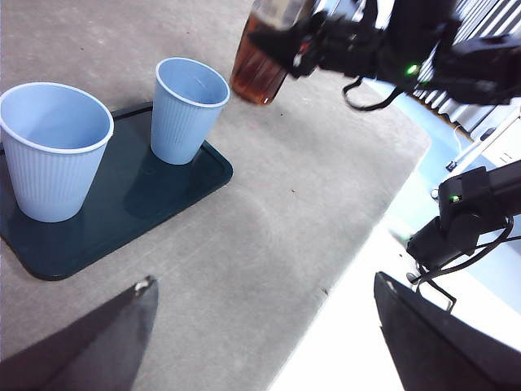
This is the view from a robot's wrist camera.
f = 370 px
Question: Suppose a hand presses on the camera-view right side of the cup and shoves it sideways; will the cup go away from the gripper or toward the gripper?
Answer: away from the gripper

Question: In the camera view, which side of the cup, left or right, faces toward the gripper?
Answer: right

